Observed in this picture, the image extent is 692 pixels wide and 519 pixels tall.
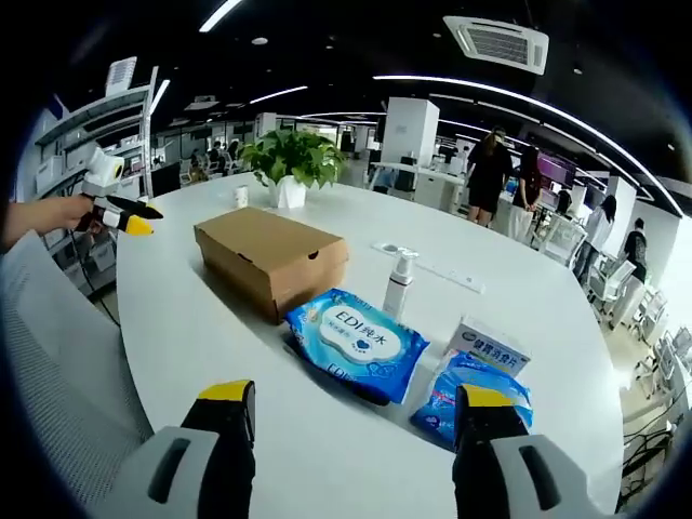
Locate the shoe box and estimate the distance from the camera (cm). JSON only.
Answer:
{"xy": [270, 257], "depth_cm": 30.2}

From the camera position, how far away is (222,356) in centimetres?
25.8

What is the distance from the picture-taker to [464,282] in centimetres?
47.8

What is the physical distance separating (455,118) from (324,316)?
7002mm

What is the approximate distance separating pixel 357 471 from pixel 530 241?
3.030m

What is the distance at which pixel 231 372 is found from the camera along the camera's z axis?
0.789ft

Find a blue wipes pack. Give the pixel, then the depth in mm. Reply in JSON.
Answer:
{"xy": [356, 343], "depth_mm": 262}

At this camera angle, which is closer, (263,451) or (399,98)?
(263,451)

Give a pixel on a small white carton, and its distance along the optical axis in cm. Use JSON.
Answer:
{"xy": [483, 347], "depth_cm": 25.3}

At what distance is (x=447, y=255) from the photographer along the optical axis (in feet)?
1.934

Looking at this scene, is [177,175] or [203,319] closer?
[203,319]

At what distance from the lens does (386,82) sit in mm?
3626

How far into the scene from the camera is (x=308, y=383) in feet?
0.817

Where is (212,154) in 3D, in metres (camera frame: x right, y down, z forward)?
(-3.691, -3.223, 4.437)

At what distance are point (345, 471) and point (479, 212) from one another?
9.523 feet

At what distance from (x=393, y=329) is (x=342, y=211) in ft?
2.030

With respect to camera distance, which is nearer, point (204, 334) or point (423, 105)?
point (204, 334)

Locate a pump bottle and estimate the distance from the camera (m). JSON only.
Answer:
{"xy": [397, 284], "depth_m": 0.304}

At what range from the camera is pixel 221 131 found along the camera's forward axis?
4628 millimetres

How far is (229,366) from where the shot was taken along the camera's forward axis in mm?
248

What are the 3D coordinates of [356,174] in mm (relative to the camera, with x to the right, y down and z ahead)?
(37, -2569, 5263)
